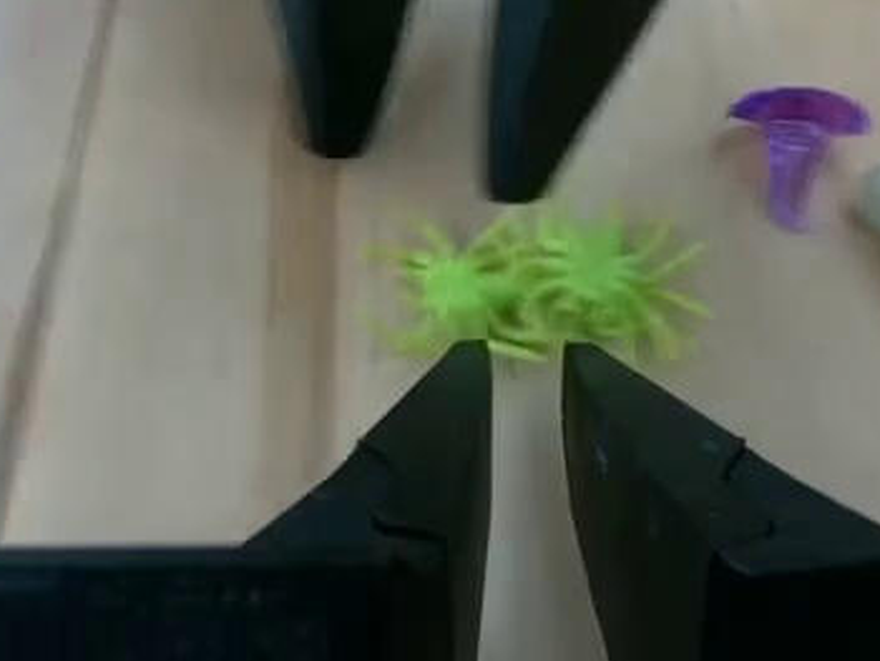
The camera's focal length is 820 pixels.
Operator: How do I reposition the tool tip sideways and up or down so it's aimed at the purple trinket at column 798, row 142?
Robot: To face the purple trinket at column 798, row 142 head-on, the hand should translate 5.1 centimeters right and 2.2 centimeters up.
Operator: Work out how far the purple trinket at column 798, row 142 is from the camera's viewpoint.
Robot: The z-distance from the camera to the purple trinket at column 798, row 142 is 14.5 centimeters.
